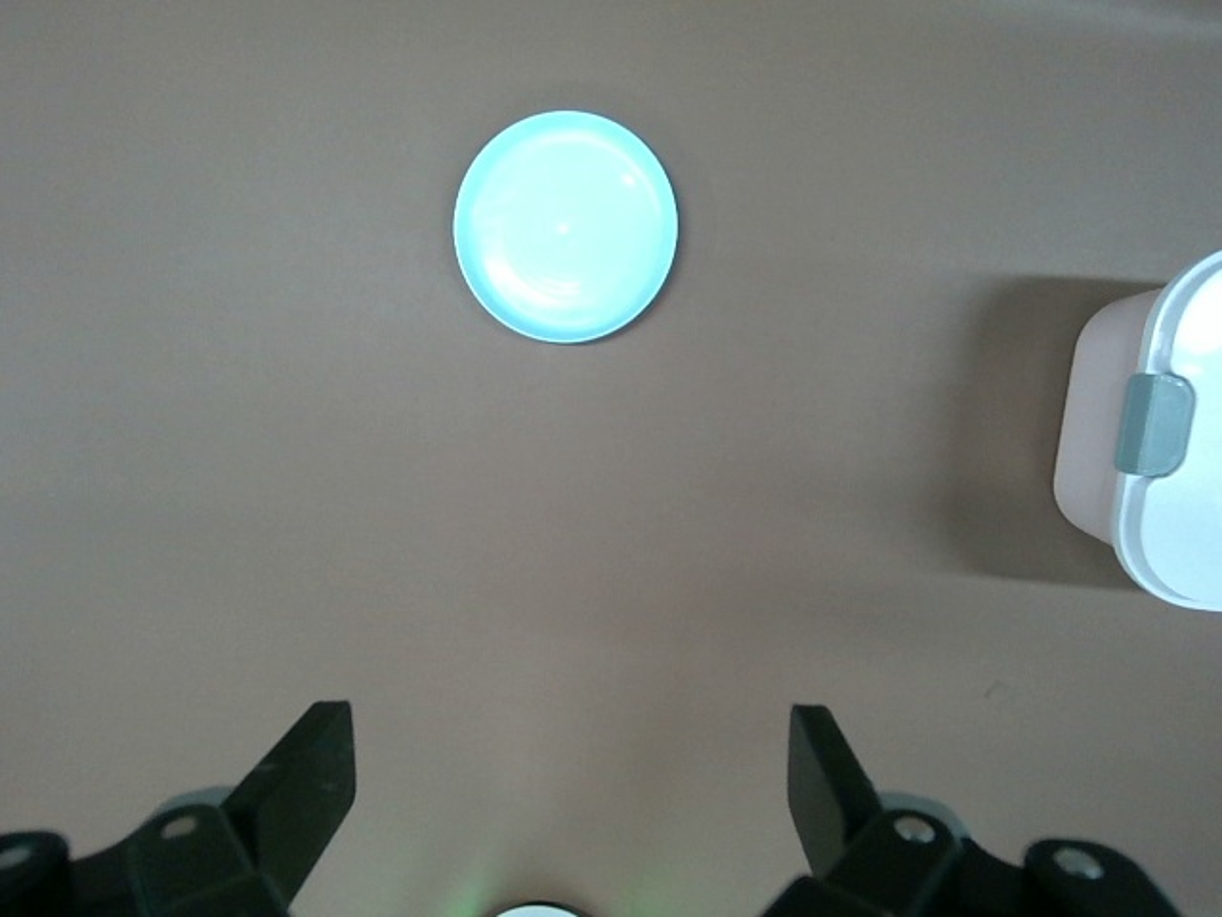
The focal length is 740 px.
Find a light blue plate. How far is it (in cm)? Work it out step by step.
Position in the image: (566, 214)
Edge pixels: (566, 111), (566, 342)
Apparent span = 342 − 111 = 231 px
Real span ≈ 18.6 cm
Distance from the camera = focal length × real span ÷ apparent span = 740 × 18.6 ÷ 231 = 59.6 cm
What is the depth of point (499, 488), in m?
0.659
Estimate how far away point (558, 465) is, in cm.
65.3
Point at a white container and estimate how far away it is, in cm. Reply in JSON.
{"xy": [1138, 457], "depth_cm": 47.1}
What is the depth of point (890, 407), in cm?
63.0
